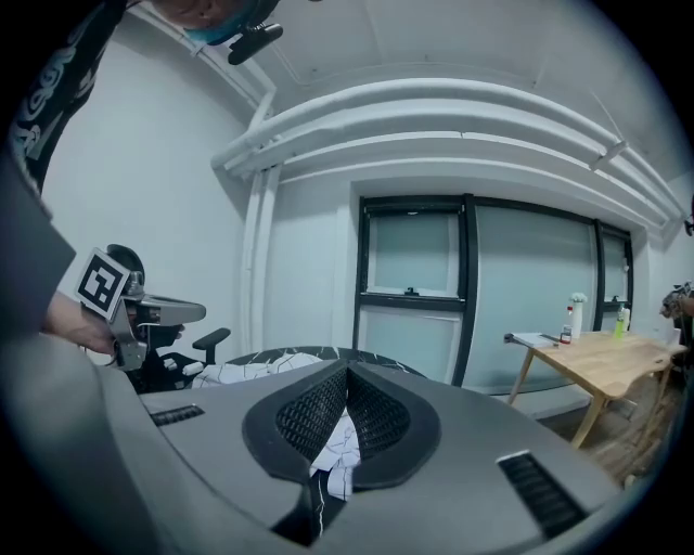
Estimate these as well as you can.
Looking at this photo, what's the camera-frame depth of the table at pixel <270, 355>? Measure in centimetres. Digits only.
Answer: 62.0
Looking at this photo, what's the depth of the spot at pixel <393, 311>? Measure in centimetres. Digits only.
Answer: 131.3
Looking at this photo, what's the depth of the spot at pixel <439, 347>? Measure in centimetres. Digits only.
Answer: 118.1
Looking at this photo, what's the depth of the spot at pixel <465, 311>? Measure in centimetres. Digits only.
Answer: 106.3
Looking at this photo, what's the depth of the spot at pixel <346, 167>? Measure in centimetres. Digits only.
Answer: 113.8
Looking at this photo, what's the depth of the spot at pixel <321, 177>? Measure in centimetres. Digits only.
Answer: 119.6
